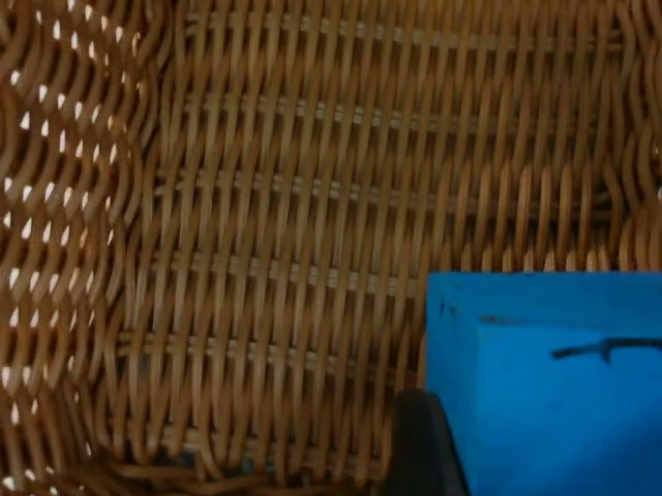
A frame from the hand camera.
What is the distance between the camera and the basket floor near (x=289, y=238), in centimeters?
That's 17.3cm.
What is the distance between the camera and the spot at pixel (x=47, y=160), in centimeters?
That's 15.0cm.
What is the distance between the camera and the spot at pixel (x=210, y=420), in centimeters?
That's 16.6cm.
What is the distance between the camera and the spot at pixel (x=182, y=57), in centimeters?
That's 18.6cm.
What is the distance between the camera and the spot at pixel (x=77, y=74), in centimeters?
That's 15.7cm.
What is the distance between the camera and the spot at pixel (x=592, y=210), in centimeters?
That's 17.0cm.
